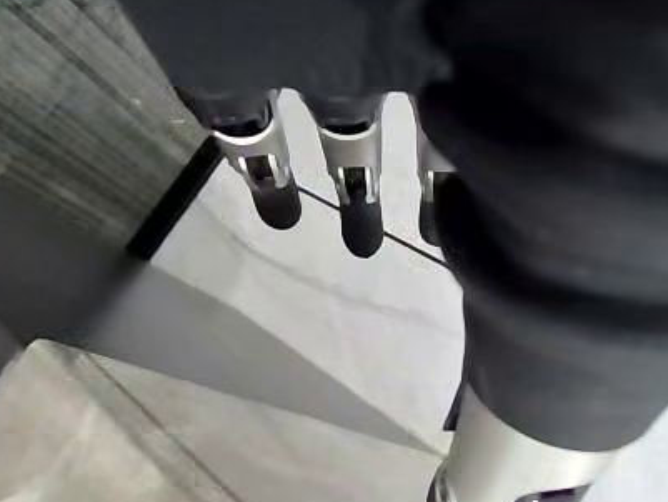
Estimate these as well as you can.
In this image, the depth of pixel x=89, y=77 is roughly 74.8 cm.
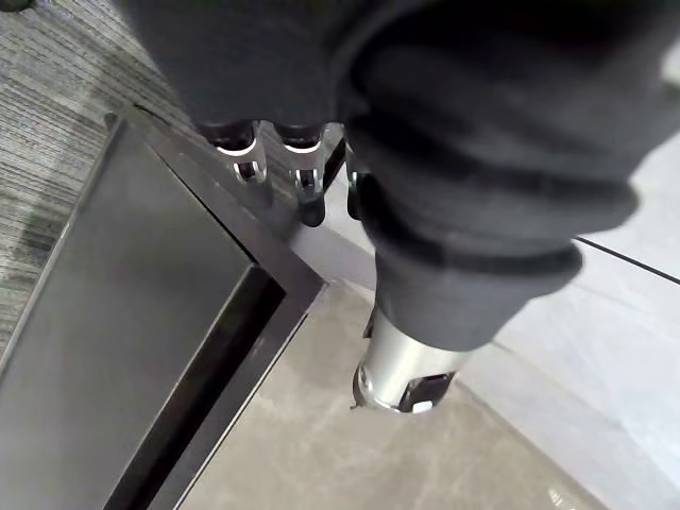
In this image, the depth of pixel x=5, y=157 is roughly 47.1 cm.
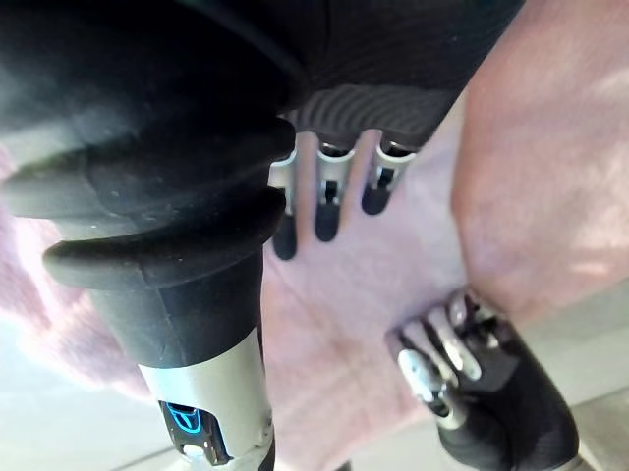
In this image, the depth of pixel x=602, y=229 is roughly 20.6 cm.
